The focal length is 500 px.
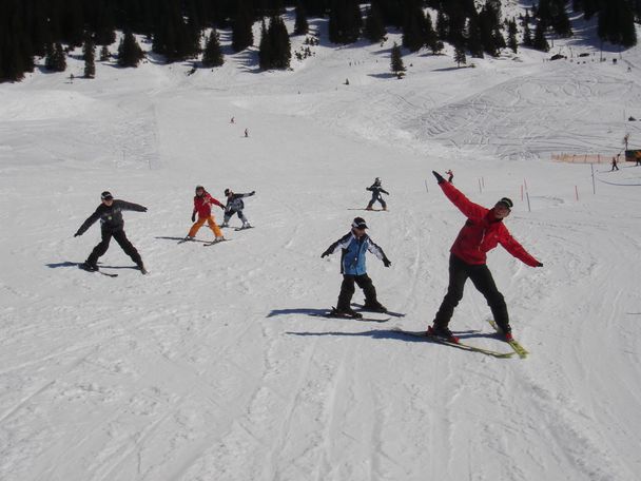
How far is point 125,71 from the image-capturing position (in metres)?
74.7

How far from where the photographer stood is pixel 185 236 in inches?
508

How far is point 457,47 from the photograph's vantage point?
73562 millimetres

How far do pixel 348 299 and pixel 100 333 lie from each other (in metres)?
3.26

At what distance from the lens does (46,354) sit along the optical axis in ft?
18.2

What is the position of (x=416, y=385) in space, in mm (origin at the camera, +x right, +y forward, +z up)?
(916, 4703, -1377)

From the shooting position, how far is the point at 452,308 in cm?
581

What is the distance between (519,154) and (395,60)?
37.1 metres

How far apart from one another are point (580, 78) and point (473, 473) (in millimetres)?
58461

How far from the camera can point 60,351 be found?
18.4ft

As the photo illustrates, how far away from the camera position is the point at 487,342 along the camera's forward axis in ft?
19.0

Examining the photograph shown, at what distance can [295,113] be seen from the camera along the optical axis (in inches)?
2055

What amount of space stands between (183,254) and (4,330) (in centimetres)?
486

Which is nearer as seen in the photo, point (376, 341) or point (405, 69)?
point (376, 341)

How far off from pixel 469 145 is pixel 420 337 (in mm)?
37831

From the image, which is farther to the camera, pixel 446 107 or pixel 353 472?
pixel 446 107

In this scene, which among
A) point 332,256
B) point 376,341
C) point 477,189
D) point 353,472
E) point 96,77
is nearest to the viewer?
point 353,472

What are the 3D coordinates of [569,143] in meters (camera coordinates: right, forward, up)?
(18.71, 37.16, 7.24)

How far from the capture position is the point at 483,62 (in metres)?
75.3

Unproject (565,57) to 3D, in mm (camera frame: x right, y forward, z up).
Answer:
(37991, 76750, 28350)

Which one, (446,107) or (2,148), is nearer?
(2,148)

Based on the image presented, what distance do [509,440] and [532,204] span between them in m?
15.8

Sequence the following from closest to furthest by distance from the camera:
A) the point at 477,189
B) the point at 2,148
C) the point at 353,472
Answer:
the point at 353,472
the point at 477,189
the point at 2,148
